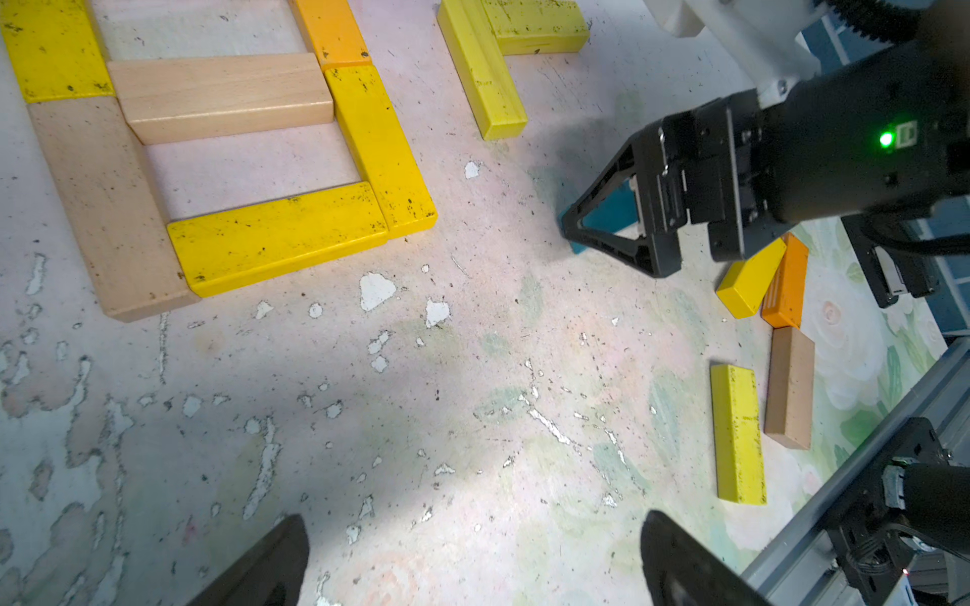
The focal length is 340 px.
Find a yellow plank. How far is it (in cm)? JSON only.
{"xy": [369, 122], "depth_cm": 18.4}
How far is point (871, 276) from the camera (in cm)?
36.3
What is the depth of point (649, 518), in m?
0.090
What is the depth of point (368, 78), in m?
0.189
